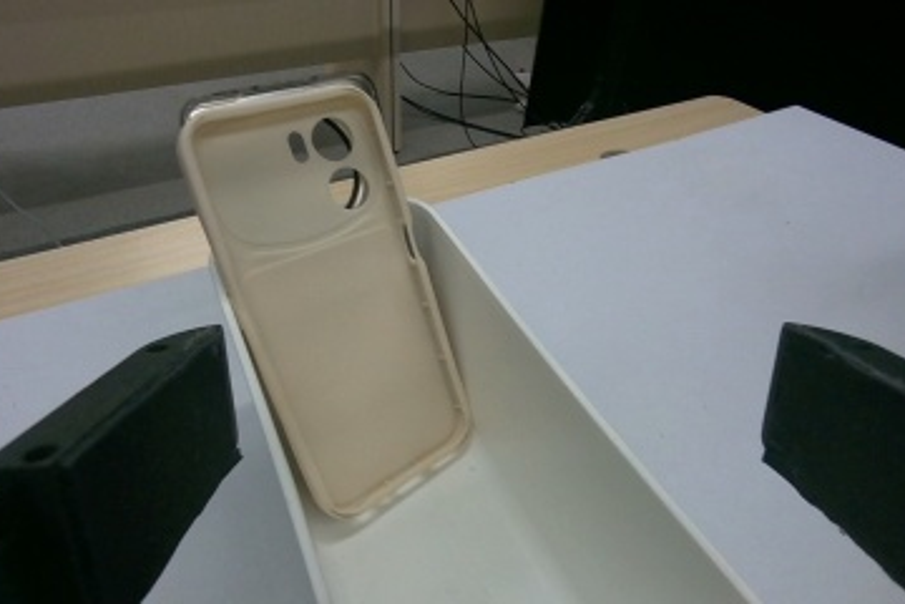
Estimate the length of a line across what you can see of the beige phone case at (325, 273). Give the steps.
True size ~ 17.5 cm
Edges: (264, 93), (399, 488)
Apparent size = sqrt((399 - 264)**2 + (488 - 93)**2) = 417 px
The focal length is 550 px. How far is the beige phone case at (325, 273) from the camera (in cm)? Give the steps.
Depth = focal length * true size / apparent size = 550 * 17.5 / 417 = 23.1 cm
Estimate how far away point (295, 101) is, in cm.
21.0
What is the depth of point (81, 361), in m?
0.296
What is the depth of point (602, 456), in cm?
17.0
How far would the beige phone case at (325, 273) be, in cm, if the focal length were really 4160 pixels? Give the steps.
Depth = focal length * true size / apparent size = 4160 * 17.5 / 417 = 174.6 cm
